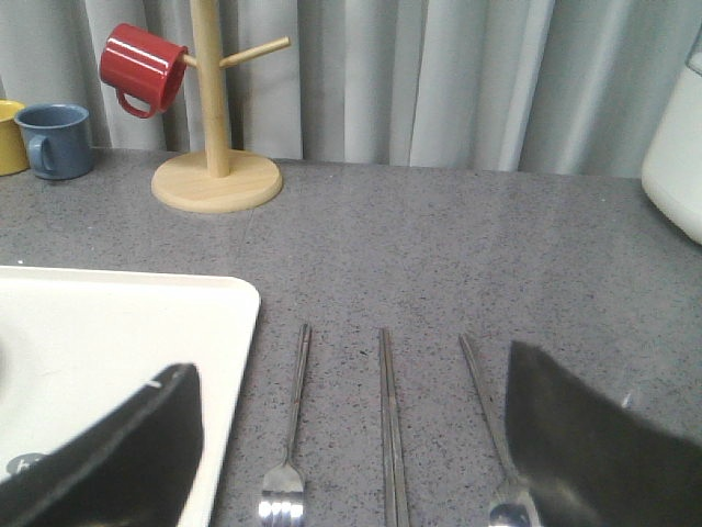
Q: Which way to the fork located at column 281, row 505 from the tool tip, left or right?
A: left
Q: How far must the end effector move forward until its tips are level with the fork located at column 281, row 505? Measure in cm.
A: 14.6 cm
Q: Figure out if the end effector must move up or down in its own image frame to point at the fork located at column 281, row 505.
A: down
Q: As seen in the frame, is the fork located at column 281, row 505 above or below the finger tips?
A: below
